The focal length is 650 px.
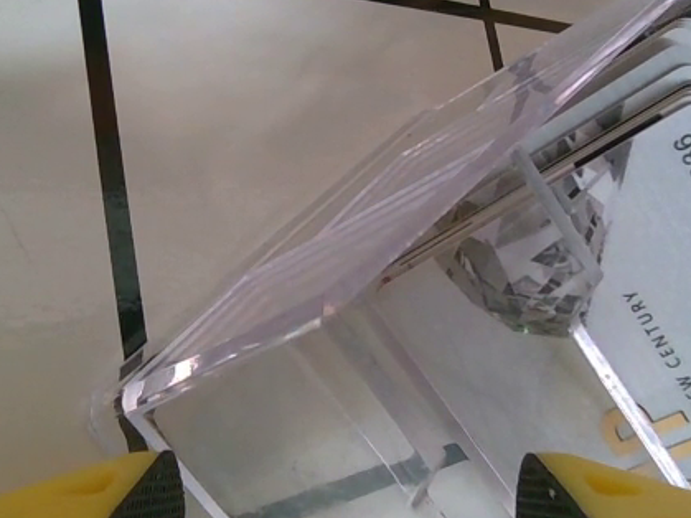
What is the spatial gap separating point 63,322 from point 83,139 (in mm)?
30

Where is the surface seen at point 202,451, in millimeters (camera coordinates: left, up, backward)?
(23, -31, -106)

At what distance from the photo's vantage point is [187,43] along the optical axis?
0.391 ft

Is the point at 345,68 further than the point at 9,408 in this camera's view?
Yes

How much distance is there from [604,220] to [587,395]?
2.7 centimetres

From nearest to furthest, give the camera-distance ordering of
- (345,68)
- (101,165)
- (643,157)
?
(643,157), (101,165), (345,68)

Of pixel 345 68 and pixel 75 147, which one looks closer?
pixel 75 147

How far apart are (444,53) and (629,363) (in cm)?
9.1

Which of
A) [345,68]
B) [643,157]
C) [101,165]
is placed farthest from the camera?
[345,68]

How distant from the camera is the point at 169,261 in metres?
0.11

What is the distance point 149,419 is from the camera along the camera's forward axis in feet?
0.34

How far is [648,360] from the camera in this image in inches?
3.69

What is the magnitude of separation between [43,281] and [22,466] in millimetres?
27

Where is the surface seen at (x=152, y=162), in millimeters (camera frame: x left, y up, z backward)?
(33, 17, -111)

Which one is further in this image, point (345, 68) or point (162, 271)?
point (345, 68)

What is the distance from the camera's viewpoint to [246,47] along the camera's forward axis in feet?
0.41

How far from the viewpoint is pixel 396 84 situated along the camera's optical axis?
14.6 cm

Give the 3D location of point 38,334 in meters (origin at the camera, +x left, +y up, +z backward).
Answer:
(0.046, -0.011, -0.096)

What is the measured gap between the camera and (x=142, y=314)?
0.346ft

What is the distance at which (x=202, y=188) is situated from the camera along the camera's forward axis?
0.379ft

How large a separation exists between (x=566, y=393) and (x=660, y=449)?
1.6 centimetres

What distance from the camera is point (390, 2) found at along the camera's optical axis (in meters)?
0.15
